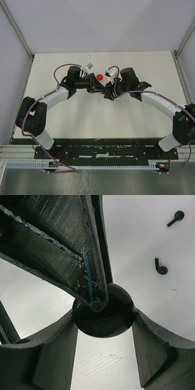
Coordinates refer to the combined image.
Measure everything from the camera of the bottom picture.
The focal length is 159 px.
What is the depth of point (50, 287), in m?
0.32
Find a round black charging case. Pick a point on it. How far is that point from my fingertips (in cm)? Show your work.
Where the fingertips would meet: at (105, 310), depth ~ 14.9 cm
Round black charging case: at (104, 326), depth ~ 11.9 cm
Ahead = object depth - fingertip depth = 11.9 - 14.9 = -3.0 cm
Right of the fingertips ~ 0.0 cm
Down from the fingertips ~ 0.8 cm
Straight-line distance = sqrt(ahead**2 + right**2 + down**2) = sqrt((-3.0)**2 + 0.0**2 + 0.8**2) = 3.1 cm
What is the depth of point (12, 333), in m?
0.34
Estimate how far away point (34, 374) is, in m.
0.06
